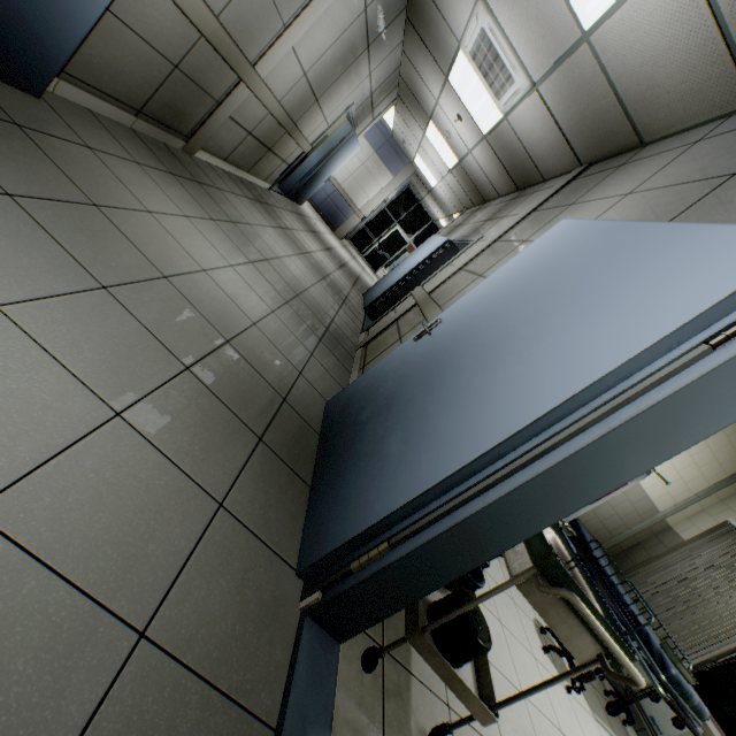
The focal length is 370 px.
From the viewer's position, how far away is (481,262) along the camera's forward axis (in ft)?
12.9

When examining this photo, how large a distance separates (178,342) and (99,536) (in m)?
1.05

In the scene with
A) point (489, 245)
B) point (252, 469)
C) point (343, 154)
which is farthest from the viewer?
point (343, 154)

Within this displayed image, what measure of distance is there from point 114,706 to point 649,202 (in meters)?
3.16

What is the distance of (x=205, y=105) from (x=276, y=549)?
4.26 metres

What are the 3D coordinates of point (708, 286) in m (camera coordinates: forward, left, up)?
(1.13, -1.05, 0.25)

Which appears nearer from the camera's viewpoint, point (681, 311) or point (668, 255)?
point (681, 311)

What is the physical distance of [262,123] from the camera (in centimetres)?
491

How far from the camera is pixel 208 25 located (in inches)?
114

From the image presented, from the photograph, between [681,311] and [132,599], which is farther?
[681,311]

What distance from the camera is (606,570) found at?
4070 millimetres

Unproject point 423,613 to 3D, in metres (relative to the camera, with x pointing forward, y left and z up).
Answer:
(1.63, -0.25, -1.09)

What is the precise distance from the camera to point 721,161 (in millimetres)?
1972

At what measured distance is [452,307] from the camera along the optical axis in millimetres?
2469

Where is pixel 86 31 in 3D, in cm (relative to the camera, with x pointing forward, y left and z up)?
(207, 158, 189)

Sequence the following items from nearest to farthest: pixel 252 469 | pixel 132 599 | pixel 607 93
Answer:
pixel 132 599
pixel 252 469
pixel 607 93

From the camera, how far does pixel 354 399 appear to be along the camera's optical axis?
95.7 inches

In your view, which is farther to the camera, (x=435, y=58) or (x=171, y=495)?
(x=435, y=58)

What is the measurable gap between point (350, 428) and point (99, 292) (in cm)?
138

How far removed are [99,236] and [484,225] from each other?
203 inches

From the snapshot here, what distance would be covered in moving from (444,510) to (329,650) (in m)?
0.70

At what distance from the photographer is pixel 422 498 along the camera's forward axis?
4.37ft

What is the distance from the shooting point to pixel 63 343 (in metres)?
1.32
